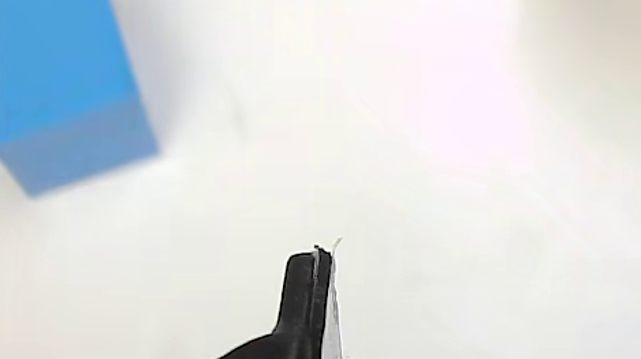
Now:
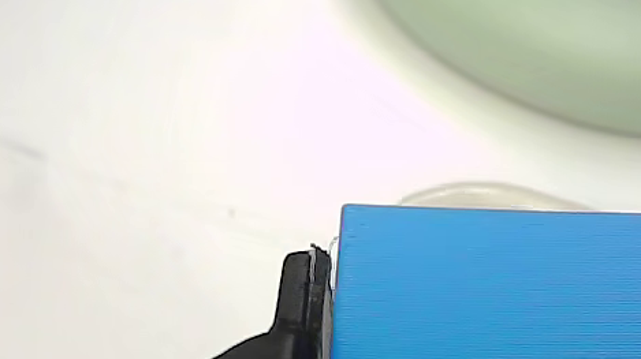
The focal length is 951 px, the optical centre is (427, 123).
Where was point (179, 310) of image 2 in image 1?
out of view
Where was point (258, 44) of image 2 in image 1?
out of view
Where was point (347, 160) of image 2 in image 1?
out of view
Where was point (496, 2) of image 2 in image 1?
out of view
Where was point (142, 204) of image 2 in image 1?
out of view
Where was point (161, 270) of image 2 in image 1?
out of view
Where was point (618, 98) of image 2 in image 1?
out of view
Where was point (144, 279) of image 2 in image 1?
out of view
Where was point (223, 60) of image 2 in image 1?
out of view
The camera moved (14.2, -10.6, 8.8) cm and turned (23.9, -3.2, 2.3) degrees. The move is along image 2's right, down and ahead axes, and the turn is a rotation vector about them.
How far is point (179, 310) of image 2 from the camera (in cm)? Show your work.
In image 1: out of view, so can't triangulate
Estimated depth ≈ 35.1 cm
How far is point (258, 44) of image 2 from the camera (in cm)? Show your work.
In image 1: out of view, so can't triangulate
Estimated depth ≈ 46.3 cm
